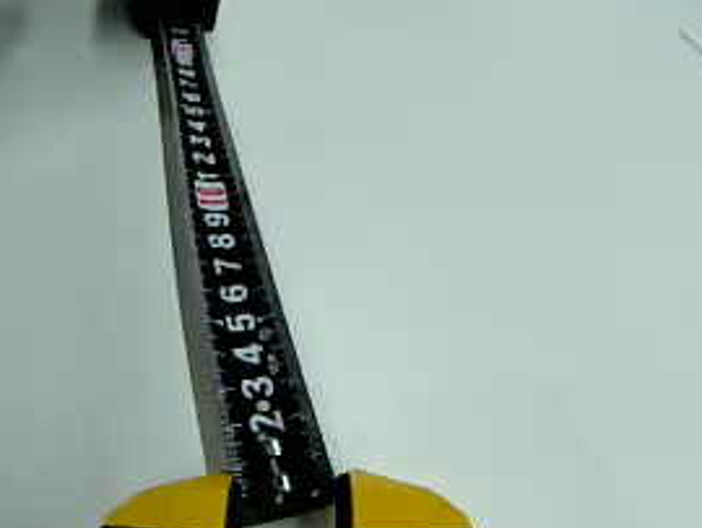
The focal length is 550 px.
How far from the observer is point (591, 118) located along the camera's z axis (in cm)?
25.2

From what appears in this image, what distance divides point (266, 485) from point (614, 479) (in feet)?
0.337

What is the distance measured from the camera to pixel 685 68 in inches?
12.41

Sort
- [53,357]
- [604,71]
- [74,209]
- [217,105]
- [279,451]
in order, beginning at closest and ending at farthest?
[279,451]
[53,357]
[74,209]
[217,105]
[604,71]

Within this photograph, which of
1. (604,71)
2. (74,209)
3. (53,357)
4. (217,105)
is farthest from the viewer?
(604,71)

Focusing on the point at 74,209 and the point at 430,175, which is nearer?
the point at 74,209

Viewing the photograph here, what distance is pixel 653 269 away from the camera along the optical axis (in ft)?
0.643

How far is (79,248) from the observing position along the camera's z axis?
16.6 cm

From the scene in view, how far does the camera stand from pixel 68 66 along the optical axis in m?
0.228

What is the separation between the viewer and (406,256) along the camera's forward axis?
0.604 feet

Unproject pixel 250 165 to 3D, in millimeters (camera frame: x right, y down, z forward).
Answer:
(-37, -37, 200)

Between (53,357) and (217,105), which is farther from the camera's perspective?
(217,105)

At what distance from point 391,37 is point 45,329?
0.720 feet

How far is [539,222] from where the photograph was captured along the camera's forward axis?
20.2 cm

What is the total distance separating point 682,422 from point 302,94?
20.0 centimetres

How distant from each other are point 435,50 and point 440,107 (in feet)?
0.169

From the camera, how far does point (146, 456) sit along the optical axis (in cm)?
13.1

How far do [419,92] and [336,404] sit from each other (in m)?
0.155

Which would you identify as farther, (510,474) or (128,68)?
(128,68)

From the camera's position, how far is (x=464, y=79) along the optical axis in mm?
256

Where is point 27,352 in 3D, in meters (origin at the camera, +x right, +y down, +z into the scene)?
(-0.094, 0.029, 0.141)

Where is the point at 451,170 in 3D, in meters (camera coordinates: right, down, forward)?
(0.040, -0.036, 0.213)

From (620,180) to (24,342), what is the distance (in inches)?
9.50
